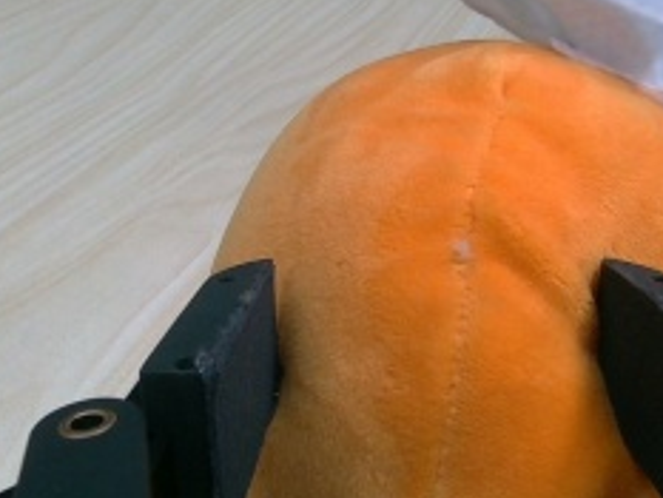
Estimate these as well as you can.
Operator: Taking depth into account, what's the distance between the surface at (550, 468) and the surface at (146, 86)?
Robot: 0.252 m
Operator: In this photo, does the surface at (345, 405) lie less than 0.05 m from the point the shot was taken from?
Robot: nope
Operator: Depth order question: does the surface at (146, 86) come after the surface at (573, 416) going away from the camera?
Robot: yep
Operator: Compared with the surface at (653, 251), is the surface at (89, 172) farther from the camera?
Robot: yep
